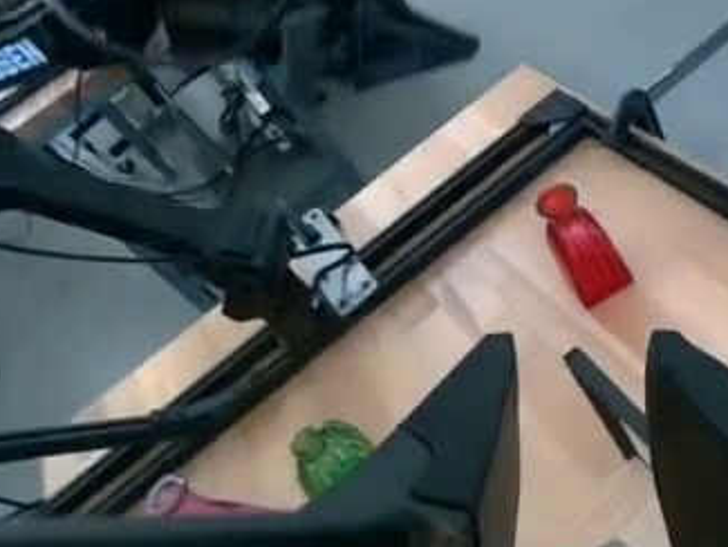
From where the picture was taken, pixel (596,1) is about 246 cm away.
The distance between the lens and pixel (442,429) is 7 cm.
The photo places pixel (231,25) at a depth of 49 cm.
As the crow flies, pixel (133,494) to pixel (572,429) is 45 cm.
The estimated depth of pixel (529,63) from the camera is 242 cm.
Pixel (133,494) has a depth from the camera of 78 cm.
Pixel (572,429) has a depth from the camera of 56 cm.
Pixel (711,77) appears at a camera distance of 191 cm.
